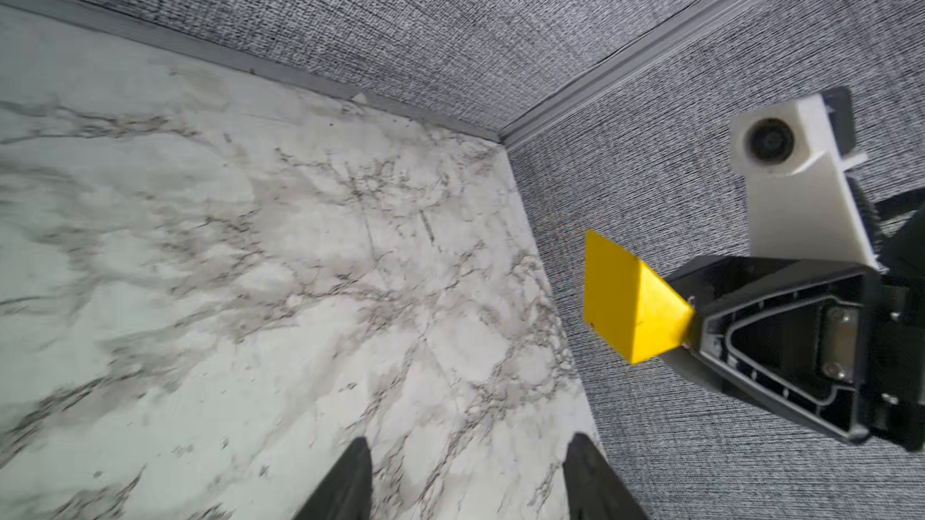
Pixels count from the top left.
> how much do we translate the arm in the plane normal to the approach direction to target the yellow block
59 millimeters right and 11 millimeters up.
> How far off is the yellow block from whoever took this picture?
Around 128 millimeters.
